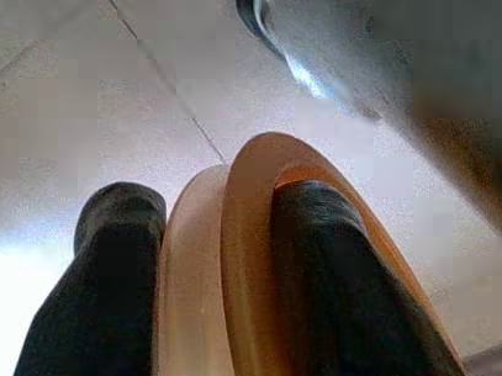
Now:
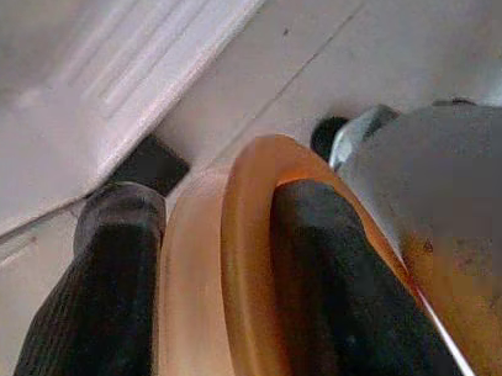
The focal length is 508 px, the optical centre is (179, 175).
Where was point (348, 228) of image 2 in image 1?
on the gripper
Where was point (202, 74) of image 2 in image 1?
out of view
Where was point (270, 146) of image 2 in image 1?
on the gripper
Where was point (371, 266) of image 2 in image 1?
on the gripper
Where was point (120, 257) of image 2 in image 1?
on the gripper
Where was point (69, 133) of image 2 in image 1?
out of view
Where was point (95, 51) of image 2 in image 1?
out of view
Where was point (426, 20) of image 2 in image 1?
out of view
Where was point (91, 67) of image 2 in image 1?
out of view
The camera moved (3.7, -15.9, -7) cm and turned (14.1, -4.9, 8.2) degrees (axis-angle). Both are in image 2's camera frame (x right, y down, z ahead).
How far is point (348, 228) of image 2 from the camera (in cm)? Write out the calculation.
In image 1: it moves with the camera, so can't triangulate
Depth by eye ~ 7.7 cm
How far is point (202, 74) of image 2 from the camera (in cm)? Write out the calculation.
In image 1: out of view, so can't triangulate
Depth by eye ~ 63.4 cm
